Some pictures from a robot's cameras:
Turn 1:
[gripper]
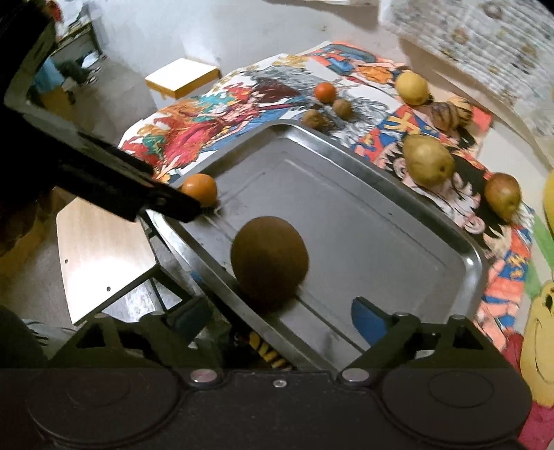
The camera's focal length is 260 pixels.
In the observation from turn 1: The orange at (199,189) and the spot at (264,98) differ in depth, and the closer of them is the orange at (199,189).
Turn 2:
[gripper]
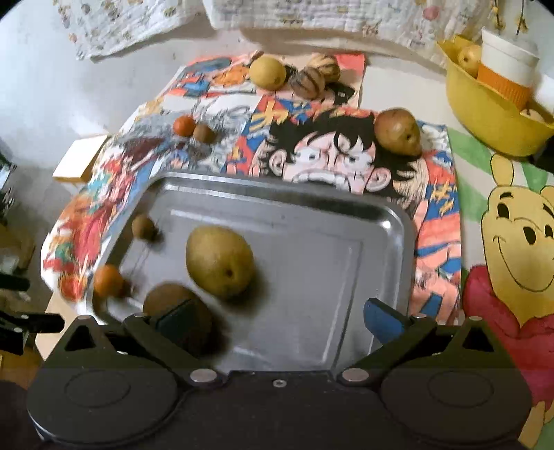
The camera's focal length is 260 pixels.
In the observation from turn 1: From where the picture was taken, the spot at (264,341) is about 18.7 centimeters away.
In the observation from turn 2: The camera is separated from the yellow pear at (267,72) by 32.1 centimeters.
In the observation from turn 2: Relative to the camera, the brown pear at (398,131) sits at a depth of 22.9 centimeters.
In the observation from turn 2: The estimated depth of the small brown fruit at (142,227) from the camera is 24.4 centimeters.
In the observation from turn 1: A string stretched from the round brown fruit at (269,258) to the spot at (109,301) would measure 41.5 centimeters.
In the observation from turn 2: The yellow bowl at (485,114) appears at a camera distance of 20.7 centimeters.
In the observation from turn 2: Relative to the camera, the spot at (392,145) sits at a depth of 24.3 centimeters.
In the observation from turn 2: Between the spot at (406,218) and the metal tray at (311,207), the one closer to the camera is the spot at (406,218).
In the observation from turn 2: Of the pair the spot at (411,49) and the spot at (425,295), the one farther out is the spot at (411,49).
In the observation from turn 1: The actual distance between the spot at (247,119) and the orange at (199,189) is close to 15.1 centimeters.
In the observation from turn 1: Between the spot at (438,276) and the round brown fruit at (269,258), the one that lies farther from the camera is the spot at (438,276).
